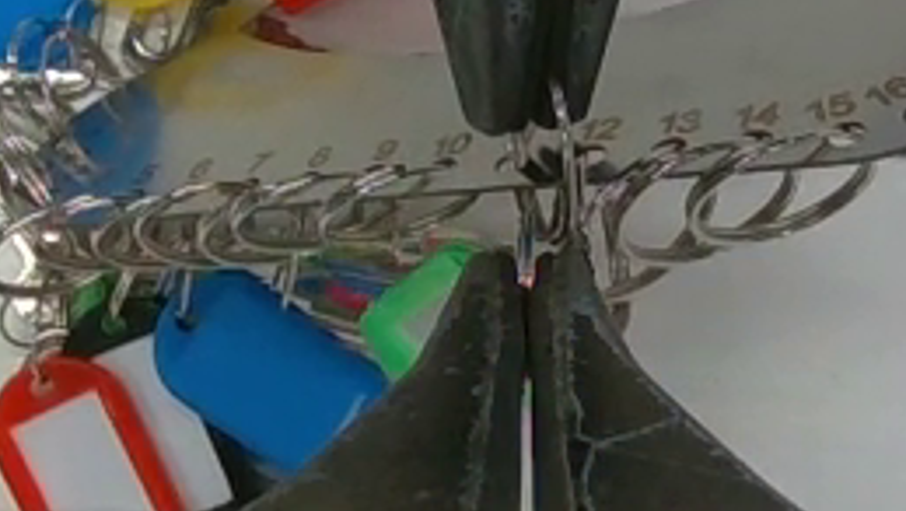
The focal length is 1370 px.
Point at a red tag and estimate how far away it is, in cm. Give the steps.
Position in the image: (71, 442)
Edges: (11, 487), (143, 424)
Size in the image = sqrt((143 - 11)**2 + (487 - 424)**2) = 146 px
Physical size ~ 2.2 cm
Depth = focal length * physical size / size in the image = 1370 * 2.2 / 146 = 20.6 cm
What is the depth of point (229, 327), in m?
0.21
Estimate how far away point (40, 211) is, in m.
0.20
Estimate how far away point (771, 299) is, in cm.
25.7
